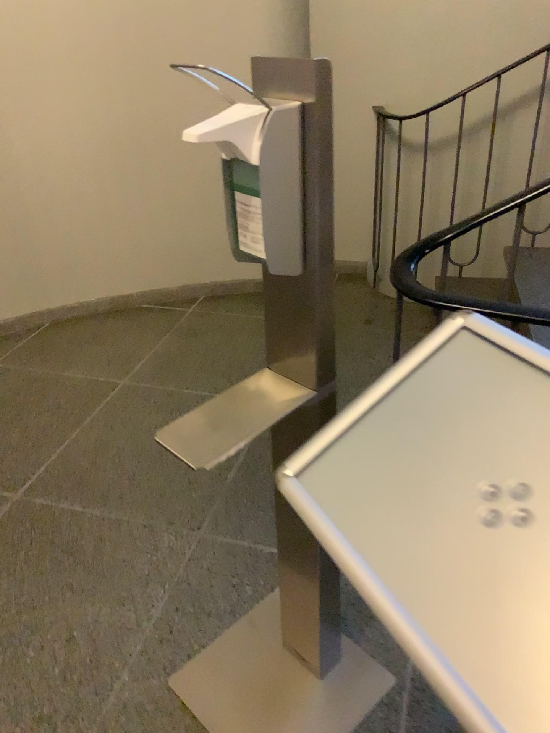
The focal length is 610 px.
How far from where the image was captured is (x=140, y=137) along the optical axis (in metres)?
2.94

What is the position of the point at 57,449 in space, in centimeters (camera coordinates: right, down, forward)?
(-81, 34, 228)

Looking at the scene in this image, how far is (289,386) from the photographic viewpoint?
42.1 inches

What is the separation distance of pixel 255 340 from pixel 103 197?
1.04m

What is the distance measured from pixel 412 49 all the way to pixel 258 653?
271 cm

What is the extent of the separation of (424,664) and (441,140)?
2.97 meters

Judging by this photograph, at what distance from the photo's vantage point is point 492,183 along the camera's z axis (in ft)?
10.2

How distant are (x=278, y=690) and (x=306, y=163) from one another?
3.99 ft

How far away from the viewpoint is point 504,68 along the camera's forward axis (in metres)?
2.84

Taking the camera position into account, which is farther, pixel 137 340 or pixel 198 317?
pixel 198 317

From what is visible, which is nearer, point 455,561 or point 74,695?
point 455,561

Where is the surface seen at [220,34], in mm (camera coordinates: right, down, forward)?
(-245, -1493, 2797)

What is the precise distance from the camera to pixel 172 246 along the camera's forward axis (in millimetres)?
3254

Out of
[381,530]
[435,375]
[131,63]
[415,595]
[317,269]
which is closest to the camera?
[415,595]

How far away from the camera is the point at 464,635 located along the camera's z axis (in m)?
0.53

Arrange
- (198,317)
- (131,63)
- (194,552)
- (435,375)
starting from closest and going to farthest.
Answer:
(435,375) < (194,552) < (131,63) < (198,317)

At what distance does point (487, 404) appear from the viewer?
2.18 ft

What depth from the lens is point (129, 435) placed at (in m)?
2.34

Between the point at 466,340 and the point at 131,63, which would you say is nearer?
the point at 466,340

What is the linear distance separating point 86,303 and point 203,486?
5.21 feet

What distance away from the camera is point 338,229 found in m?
3.56

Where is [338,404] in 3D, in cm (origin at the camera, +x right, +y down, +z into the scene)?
(19, 13, 180)

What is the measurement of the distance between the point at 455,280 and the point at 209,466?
2.54 m
